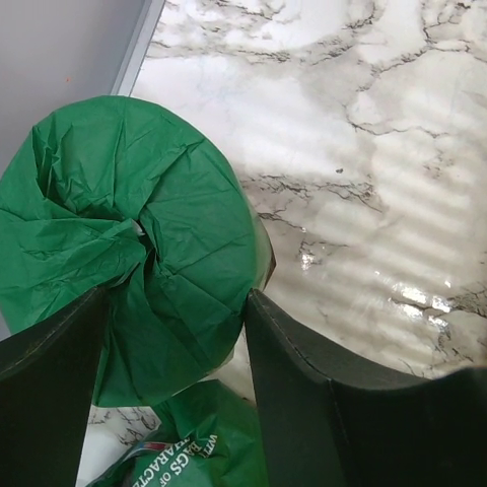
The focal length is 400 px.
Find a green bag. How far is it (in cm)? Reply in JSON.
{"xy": [115, 197], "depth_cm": 14.3}
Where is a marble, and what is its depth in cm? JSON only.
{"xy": [358, 116], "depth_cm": 23.2}
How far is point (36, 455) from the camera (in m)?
0.085
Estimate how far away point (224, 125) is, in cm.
24.7
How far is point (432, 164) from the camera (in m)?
0.226
